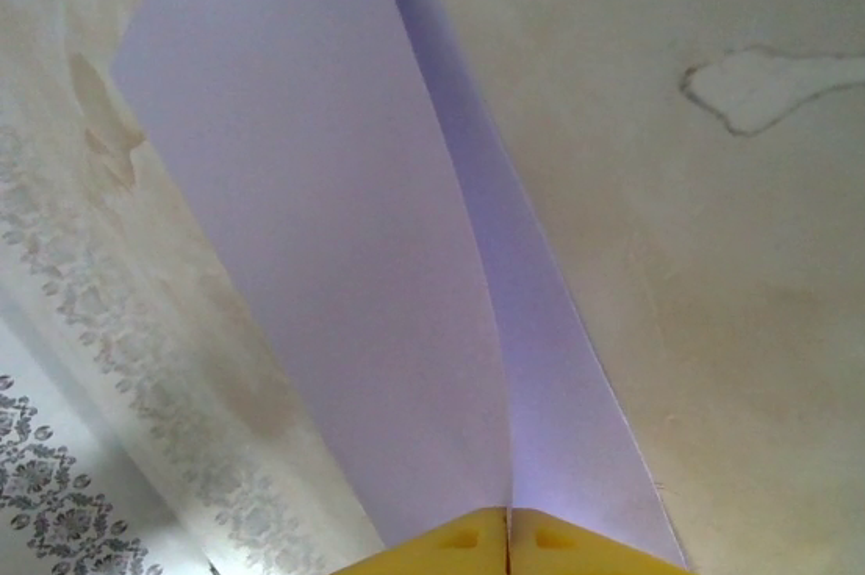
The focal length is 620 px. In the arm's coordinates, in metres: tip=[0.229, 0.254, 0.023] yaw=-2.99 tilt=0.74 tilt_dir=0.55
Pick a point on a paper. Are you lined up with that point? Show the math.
Paper: pixel (329, 144)
Going straight down, the gripper lands at: (557, 481)
Error right in the picture ≈ -0.045 m
Error up in the picture ≈ 0.045 m
Picture right, in the arm's axes = (cos(yaw), sin(yaw)) = (cos(-2.99), sin(-2.99)) = (-0.989, -0.151)
Picture up, in the arm's axes = (-sin(yaw), cos(yaw)) = (0.151, -0.989)
Move = error right * picture right + error up * picture up = -0.045 * (-0.989, -0.151) + 0.045 * (0.151, -0.989) = (0.051, -0.038) m
Target = tip + move = (0.229, 0.254) + (0.051, -0.038) = (0.280, 0.216) m
Distance to move = sqrt(0.051^2 + (-0.038)^2) = 0.064 m
Lined up (within 0.02 m)? 0.064 >= 0.02, so no
